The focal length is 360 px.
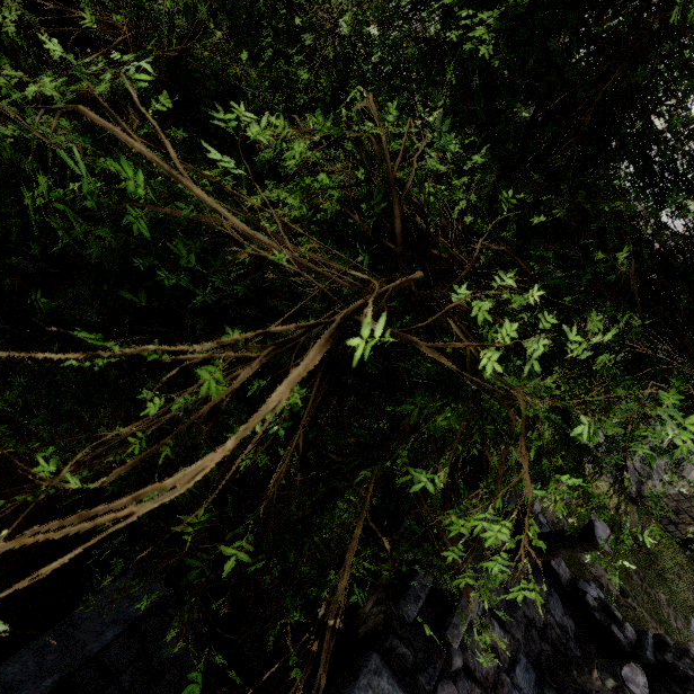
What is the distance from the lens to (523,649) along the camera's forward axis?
939 cm

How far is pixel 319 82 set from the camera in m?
5.19

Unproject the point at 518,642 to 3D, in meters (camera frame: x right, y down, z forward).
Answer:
(4.54, 7.83, 9.43)

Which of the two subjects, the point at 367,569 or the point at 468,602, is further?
the point at 367,569

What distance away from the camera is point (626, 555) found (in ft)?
55.2

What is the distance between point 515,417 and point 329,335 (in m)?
0.71

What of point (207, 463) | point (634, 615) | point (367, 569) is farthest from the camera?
point (634, 615)

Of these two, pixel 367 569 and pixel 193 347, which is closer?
pixel 193 347

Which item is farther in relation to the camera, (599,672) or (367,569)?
(599,672)

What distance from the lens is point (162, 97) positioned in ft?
3.33

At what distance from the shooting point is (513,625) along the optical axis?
9.63m

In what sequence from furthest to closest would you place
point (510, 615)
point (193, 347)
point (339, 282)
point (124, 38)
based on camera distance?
point (510, 615)
point (124, 38)
point (339, 282)
point (193, 347)

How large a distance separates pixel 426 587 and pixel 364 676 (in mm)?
1077

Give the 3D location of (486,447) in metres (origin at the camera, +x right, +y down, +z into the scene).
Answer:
(0.50, 0.36, 1.28)

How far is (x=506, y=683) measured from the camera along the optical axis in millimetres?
8657

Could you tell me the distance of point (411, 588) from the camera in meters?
3.76

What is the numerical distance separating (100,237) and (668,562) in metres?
27.9

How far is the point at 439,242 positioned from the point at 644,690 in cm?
1132

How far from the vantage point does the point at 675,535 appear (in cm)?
1968

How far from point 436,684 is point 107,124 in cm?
900

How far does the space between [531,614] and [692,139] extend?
11.7 m

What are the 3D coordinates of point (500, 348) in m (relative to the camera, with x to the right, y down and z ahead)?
(0.91, 0.01, 2.13)

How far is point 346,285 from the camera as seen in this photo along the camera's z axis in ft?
4.07
